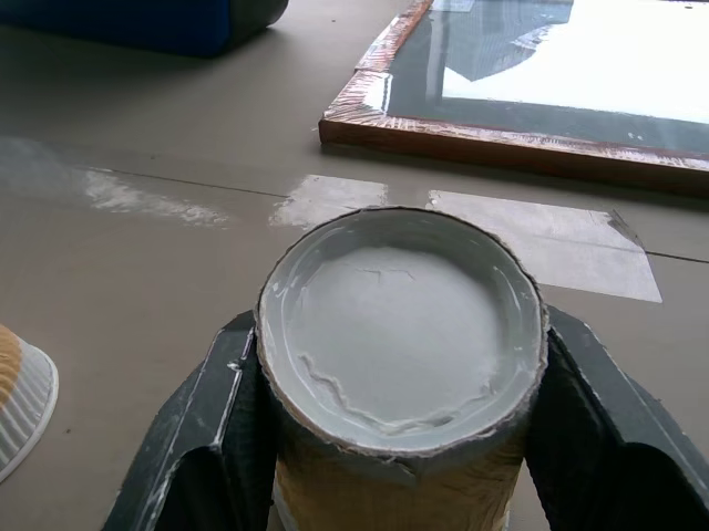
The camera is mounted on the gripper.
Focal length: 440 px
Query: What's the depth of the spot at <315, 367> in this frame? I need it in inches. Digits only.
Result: 2.8
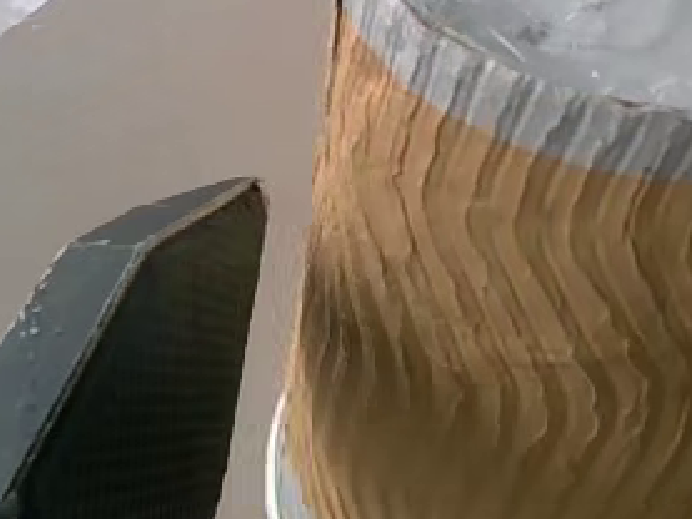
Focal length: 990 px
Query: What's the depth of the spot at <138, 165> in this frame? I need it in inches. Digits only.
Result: 6.8
